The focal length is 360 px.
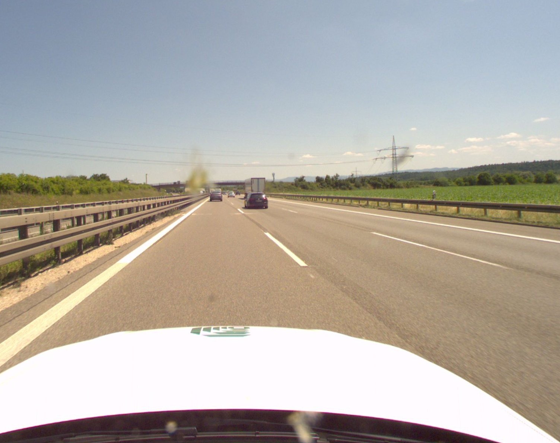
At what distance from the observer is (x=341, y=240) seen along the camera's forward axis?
11270mm

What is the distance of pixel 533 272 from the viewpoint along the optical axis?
23.9ft

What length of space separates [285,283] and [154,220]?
47.6ft

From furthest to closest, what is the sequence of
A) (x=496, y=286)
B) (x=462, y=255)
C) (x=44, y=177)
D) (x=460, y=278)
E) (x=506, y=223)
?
1. (x=44, y=177)
2. (x=506, y=223)
3. (x=462, y=255)
4. (x=460, y=278)
5. (x=496, y=286)

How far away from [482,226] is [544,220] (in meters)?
2.76

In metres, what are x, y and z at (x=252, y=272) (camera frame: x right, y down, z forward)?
(-0.56, 0.92, 6.75)

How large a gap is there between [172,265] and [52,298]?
104 inches

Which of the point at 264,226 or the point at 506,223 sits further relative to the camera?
the point at 506,223

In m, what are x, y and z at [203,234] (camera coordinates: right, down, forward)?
(-2.77, 0.45, 12.55)

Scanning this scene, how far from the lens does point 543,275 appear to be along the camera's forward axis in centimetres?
713

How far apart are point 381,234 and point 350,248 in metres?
3.67

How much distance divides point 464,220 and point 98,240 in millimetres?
15658

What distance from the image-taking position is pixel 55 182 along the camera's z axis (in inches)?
2629

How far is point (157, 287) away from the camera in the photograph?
5715mm

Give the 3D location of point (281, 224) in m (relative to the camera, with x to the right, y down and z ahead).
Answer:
(-0.09, 0.09, 16.53)

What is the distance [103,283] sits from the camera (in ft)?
18.7

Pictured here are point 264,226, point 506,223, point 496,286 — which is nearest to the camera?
point 496,286

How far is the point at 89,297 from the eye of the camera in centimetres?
493

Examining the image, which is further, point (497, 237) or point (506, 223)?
point (506, 223)

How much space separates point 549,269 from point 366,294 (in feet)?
13.3

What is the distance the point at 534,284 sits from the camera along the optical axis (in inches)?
255

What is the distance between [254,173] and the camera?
2569 inches

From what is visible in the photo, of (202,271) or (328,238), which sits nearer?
(202,271)
